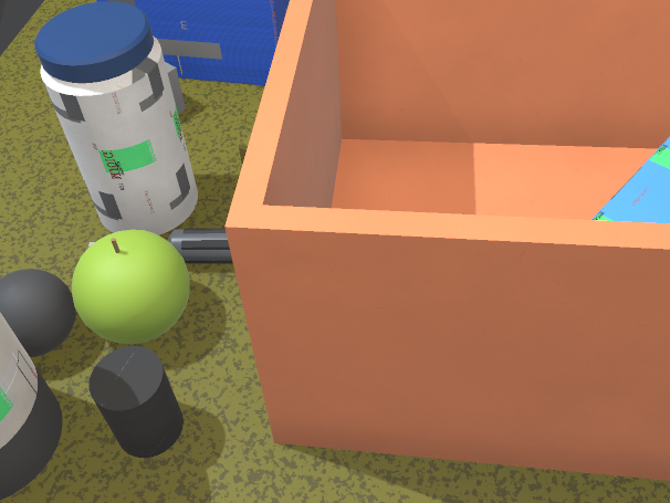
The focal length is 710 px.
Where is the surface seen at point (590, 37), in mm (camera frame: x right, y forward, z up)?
(163, 453, 137)

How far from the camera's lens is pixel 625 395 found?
30.6 centimetres

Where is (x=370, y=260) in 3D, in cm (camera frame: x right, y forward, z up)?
(1.3, 25.7, -0.3)

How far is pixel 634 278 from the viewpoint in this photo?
24.9 centimetres

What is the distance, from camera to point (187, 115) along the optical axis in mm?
570

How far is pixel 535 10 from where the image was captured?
0.443 m

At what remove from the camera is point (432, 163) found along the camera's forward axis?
0.515 metres

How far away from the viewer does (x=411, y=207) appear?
48.7cm

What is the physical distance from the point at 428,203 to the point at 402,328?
214mm

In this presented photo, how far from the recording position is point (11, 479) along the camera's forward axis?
1.174ft

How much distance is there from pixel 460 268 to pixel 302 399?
12.4 centimetres

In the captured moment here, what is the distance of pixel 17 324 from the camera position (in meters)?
0.385

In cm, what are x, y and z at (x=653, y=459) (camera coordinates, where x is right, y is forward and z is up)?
(15.1, 34.5, -9.8)

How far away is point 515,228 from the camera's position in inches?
9.67
